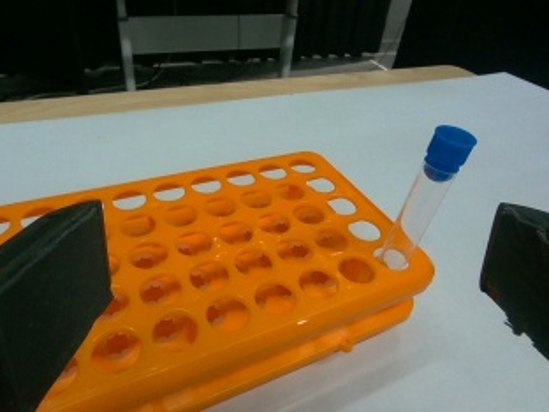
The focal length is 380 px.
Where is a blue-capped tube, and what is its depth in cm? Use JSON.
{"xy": [451, 143], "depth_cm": 14.8}
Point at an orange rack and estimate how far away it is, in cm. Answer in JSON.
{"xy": [254, 287], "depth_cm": 17.2}
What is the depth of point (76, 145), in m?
0.34
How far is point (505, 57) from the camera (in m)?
1.11
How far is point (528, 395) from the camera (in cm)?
19.4
